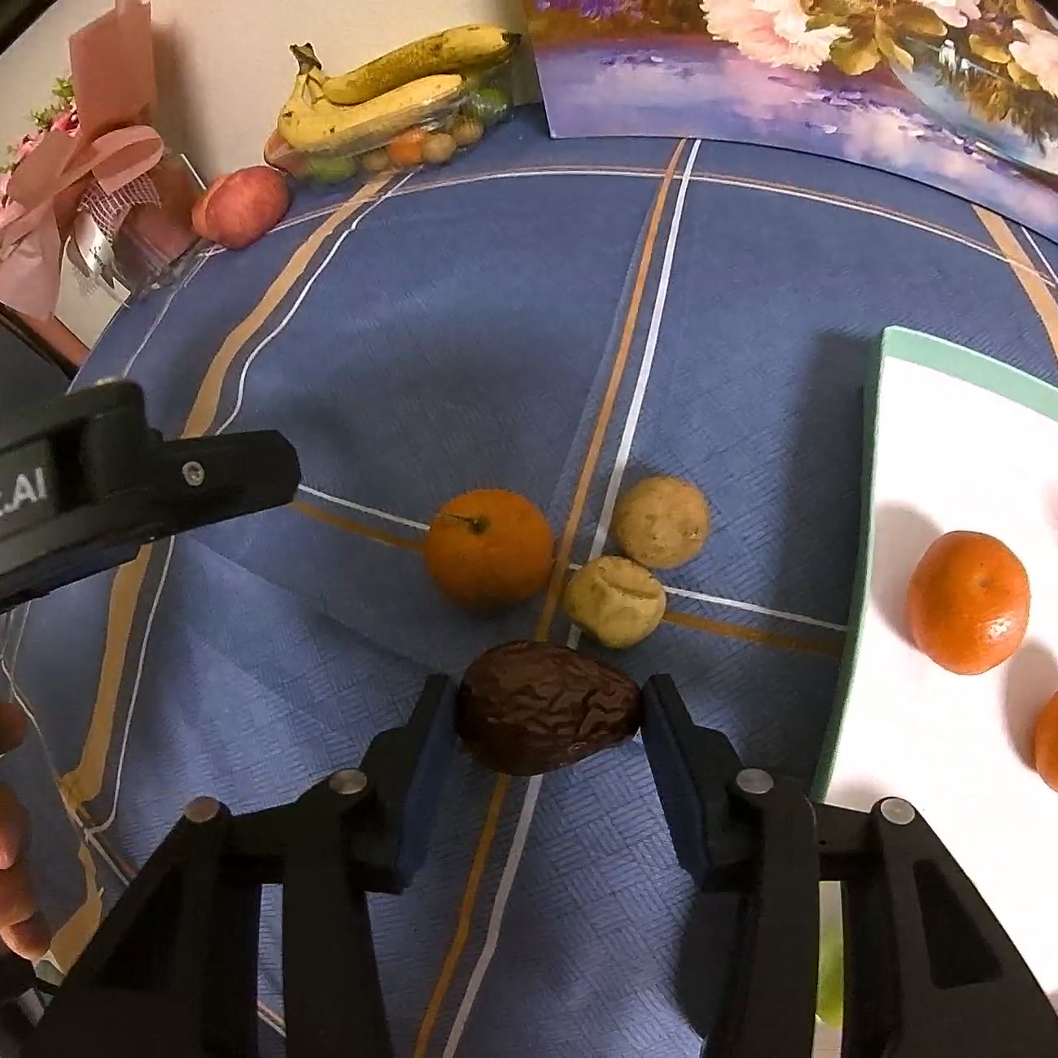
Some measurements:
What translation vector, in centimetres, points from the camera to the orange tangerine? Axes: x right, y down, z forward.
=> [-1.5, 0.0, 12.9]
